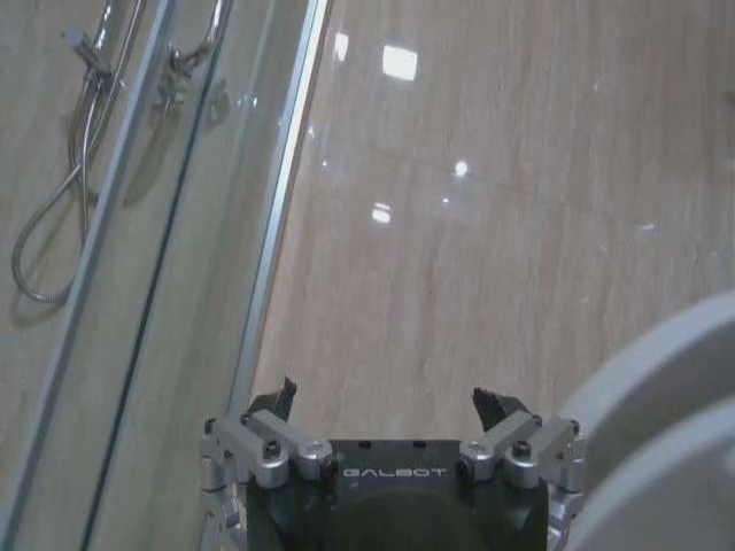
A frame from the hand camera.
For this image, determine the depth of the surface at x=549, y=389. approx. 788mm
For this image, determine the depth of the surface at x=169, y=374. approx. 527mm
For this image, determine the depth of the surface at x=51, y=96. approx. 896mm
For this image, determine the depth of the surface at x=435, y=79. approx. 946mm
